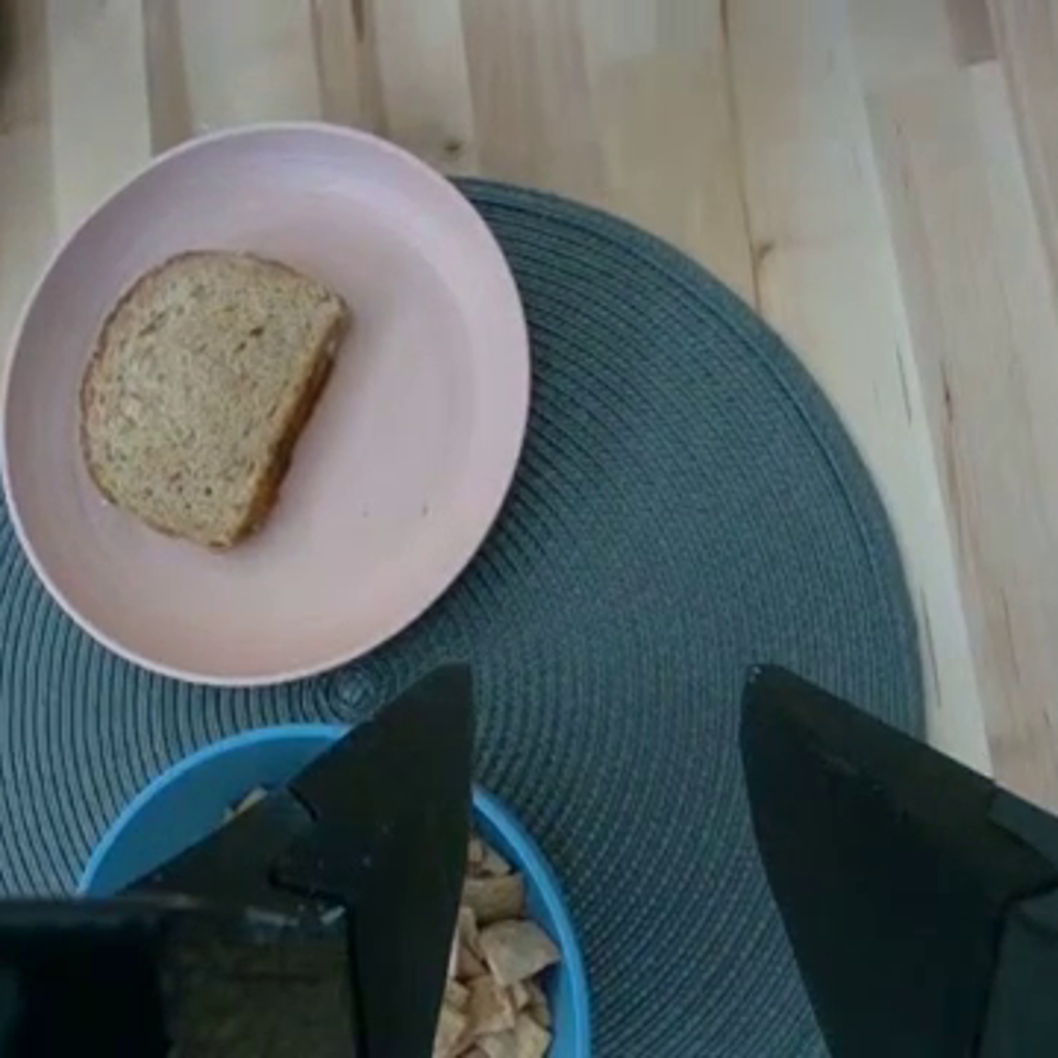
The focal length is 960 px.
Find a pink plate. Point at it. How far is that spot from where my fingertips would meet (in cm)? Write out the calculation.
Where the fingertips would meet: at (611, 705), depth ≈ 11.0 cm
Pink plate: at (263, 612), depth ≈ 32.9 cm
Forward = object depth − fingertip depth = 32.9 − 11.0 = 21.9 cm
Right of the fingertips ≈ -10.0 cm
Down from the fingertips ≈ 0.6 cm
Total distance = √(forward² + right² + down²) = √(21.9² + (-10.0)² + 0.6²) = 24.1 cm
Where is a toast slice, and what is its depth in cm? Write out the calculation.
Position in the image: (224, 327)
Edge pixels: (144, 517), (256, 255)
Size in pixels = √((256 − 144)² + (517 − 255)²) = 285 px
Actual size ≈ 10.0 cm
Distance from the camera = focal length × actual size ÷ size in pixels = 960 × 10.0 ÷ 285 = 33.7 cm
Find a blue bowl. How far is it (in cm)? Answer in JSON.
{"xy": [177, 809], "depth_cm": 27.4}
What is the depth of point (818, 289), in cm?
31.5
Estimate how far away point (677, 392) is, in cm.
31.9
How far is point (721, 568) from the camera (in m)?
0.309
